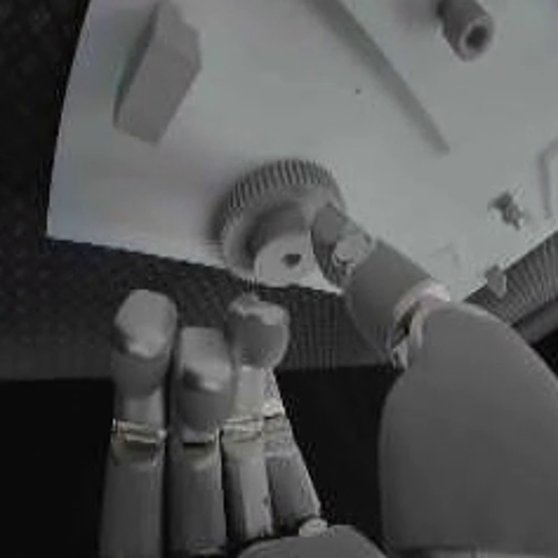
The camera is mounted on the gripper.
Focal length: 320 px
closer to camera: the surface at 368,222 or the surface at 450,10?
The surface at 450,10.
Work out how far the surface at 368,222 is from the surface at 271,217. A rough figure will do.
7 centimeters.
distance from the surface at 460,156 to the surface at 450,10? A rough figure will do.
9 centimeters.
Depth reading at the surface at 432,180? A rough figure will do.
16 centimeters.
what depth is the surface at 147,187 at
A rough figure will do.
12 centimeters.
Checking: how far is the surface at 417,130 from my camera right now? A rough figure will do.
13 centimeters.
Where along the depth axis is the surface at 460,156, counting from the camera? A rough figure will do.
15 centimeters.
